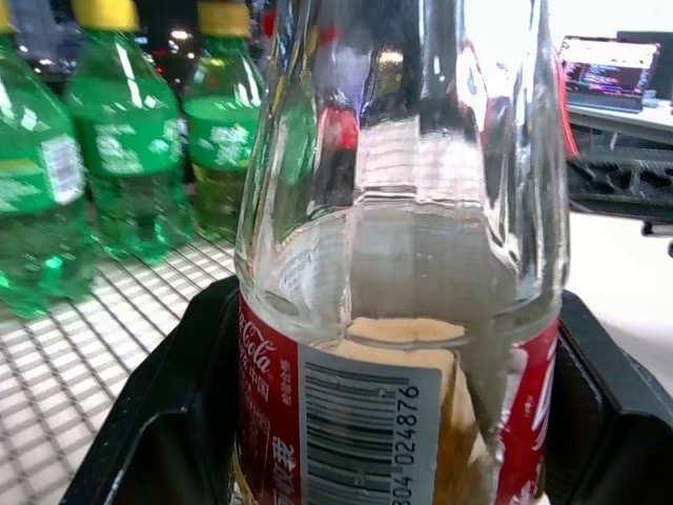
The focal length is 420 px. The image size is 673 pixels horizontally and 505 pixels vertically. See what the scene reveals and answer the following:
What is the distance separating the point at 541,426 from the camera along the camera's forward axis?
0.199ft

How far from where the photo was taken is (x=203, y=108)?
0.876ft

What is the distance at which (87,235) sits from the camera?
9.33 inches

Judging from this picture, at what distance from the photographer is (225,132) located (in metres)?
0.27

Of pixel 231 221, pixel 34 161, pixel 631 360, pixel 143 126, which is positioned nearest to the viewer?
pixel 631 360

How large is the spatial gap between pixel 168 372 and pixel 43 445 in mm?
151

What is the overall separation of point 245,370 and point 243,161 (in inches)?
9.34

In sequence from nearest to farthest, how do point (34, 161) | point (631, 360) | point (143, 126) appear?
point (631, 360) → point (34, 161) → point (143, 126)

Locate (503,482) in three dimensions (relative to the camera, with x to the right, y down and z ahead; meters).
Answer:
(0.024, 0.033, 0.059)

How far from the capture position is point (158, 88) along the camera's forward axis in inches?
9.82

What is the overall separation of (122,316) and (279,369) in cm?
21.9

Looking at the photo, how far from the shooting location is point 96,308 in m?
0.24

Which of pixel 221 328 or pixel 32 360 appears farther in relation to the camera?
pixel 32 360

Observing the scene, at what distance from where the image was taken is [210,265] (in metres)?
0.29

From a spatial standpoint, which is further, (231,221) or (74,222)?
(231,221)

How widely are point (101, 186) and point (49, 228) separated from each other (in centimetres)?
5.1

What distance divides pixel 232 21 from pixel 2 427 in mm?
242

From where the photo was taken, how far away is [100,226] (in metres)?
0.27

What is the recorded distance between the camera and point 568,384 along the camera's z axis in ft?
0.20

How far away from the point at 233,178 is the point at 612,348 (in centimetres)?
26.0

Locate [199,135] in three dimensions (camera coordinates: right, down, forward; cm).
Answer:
(-9.1, -7.8, 27.2)

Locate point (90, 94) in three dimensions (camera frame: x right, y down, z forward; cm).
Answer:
(-13.9, -9.0, 23.1)

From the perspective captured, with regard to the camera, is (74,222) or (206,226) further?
(206,226)
